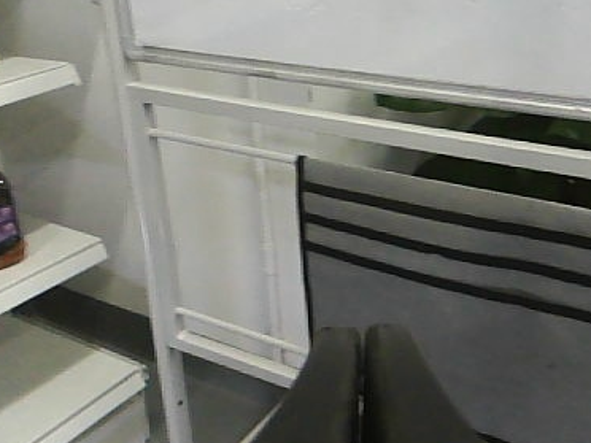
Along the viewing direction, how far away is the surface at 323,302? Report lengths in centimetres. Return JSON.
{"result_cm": 92.0}

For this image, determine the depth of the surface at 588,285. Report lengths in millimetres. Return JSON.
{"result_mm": 712}

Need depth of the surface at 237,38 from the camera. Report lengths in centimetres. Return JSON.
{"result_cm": 85.1}

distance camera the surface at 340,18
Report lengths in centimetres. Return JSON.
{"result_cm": 76.4}

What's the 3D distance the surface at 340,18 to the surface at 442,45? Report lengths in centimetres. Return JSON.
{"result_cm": 11.1}

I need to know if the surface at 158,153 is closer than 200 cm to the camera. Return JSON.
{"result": true}

